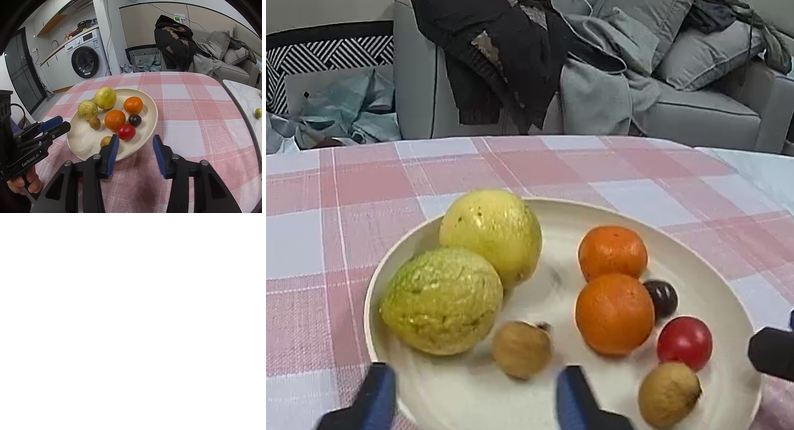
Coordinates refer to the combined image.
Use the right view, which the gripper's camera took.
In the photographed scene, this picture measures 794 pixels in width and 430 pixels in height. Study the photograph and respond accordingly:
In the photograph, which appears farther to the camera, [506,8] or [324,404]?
[506,8]

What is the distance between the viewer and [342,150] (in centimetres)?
38.5

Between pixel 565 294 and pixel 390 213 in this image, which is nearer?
pixel 565 294

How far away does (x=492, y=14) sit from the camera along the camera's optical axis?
826 mm

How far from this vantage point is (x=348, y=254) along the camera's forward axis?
255 mm

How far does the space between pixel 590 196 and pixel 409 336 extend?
22.3cm

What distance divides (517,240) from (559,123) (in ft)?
2.953

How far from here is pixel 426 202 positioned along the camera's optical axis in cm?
32.1

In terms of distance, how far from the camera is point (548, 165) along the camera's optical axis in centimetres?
40.4

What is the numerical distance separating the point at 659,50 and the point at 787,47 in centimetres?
51.5

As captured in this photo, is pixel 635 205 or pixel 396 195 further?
pixel 635 205

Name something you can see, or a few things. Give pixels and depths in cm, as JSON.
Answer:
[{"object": "red tomato", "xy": [684, 341], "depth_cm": 19.1}, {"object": "small brown fruit", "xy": [521, 350], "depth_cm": 18.1}]

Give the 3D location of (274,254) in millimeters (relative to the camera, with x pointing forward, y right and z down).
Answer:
(243, -164, 22)

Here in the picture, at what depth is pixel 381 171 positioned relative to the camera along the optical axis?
0.357m

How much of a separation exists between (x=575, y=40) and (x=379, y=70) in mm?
832

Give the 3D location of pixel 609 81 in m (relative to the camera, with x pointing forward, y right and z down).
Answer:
(1.070, 0.209, -0.344)

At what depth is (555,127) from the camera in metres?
1.068

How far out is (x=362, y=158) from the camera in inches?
14.75
